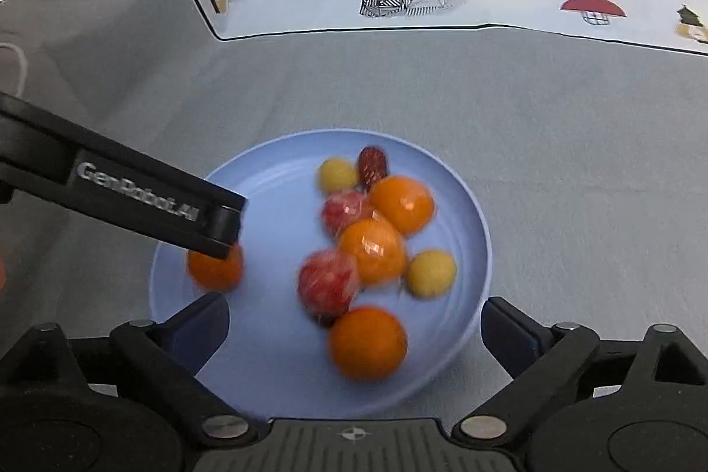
1. distance from camera to the blurred orange @ column 212, row 270 in mm? Say it as you would aloud.
Two hundred thirty-eight millimetres.
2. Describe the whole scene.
A round light-blue plate holds several orange fruits, two red items that look wrapped in clear plastic, two small yellowish fruits and a dark red, date-like item. Black gripper jaws frame the bottom of the view, and a black bar with white lettering reaches in from the left. Behind the plate is a grey surface and the edge of a white sheet with drawings on it.
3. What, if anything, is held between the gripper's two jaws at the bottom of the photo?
Nothing is gripped
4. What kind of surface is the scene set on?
A plain grey, cloth-like surface
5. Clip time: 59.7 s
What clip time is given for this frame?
The clip time given is 59.7 s.
6. To grasp the red wrapped fruit @ column 327, row 282, what opening width is needed in mm? Say it as you would aloud.
Thirty millimetres.
